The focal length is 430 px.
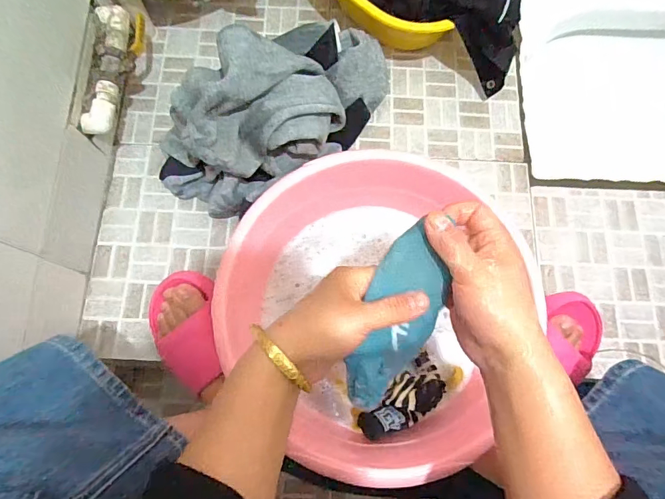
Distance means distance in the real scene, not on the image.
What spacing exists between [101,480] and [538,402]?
0.304m

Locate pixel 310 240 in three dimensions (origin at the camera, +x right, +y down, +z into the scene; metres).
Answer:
(-0.029, -0.012, 0.564)

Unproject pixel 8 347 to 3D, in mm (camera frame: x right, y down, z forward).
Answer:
(-327, 99, 434)

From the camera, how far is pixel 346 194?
1.844 ft

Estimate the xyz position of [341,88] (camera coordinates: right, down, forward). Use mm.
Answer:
(12, -215, 574)

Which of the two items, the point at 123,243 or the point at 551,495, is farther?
the point at 123,243

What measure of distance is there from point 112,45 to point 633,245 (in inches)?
28.67

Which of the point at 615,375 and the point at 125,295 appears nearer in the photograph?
the point at 615,375

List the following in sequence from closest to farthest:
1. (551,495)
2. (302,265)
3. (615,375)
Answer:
(551,495)
(615,375)
(302,265)

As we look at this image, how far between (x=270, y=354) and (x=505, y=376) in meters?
0.158

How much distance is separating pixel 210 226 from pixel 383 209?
23.5cm

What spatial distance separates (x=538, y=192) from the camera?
23.95 inches

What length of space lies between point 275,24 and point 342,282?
490 mm

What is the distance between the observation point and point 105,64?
522 mm

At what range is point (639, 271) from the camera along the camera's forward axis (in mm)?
586

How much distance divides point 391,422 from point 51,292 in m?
0.408

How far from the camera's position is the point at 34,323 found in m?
0.467

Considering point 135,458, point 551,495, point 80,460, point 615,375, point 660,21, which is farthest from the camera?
point 660,21

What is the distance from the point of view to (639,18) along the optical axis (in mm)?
745

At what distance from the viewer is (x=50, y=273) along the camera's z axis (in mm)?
484

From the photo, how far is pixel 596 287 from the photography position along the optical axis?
1.915ft

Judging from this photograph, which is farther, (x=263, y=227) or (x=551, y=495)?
(x=263, y=227)

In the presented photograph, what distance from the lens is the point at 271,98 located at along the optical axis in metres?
0.475
